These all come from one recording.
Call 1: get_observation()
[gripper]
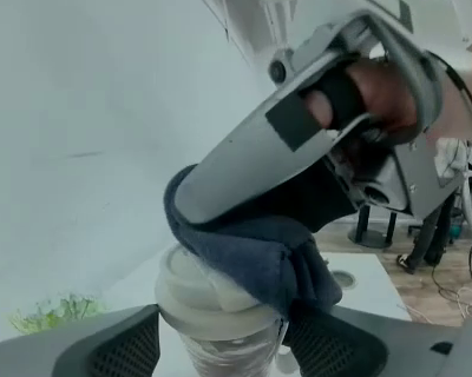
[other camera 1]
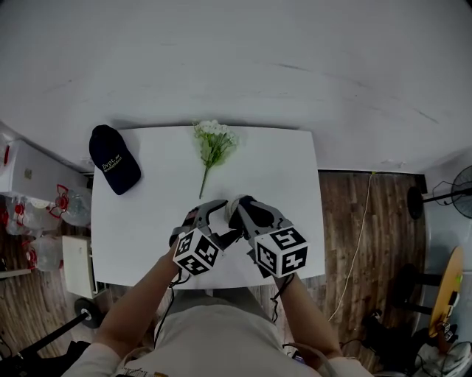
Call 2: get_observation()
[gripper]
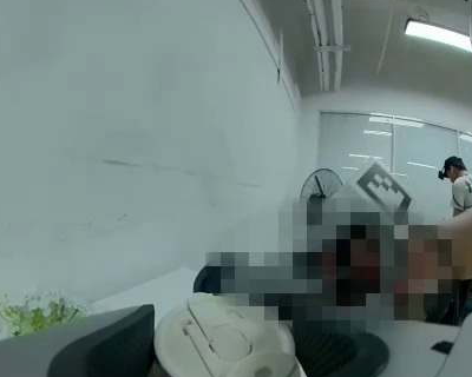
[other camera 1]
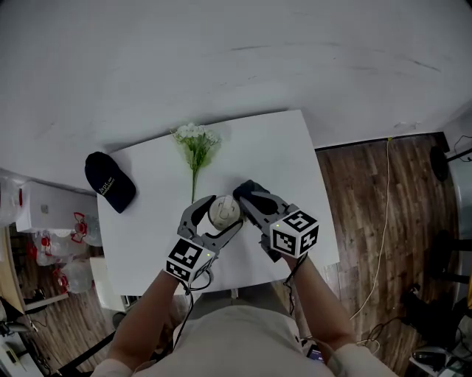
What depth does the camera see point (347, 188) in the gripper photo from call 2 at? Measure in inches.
~5.4 inches
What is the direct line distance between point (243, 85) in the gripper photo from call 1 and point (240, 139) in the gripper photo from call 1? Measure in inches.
~76.0 inches
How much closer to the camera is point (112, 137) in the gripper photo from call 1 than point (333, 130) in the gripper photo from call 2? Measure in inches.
81.1 inches
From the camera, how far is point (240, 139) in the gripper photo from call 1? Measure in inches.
~3.4 inches
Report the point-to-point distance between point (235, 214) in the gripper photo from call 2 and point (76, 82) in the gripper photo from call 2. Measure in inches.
~33.0 inches
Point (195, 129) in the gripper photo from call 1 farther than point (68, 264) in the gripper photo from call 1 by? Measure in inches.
~22.3 inches
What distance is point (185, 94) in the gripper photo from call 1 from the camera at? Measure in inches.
~30.1 inches
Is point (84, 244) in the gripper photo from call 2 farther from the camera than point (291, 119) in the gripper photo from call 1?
yes
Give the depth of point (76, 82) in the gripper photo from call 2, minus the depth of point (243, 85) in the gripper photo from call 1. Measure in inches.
-57.4 inches
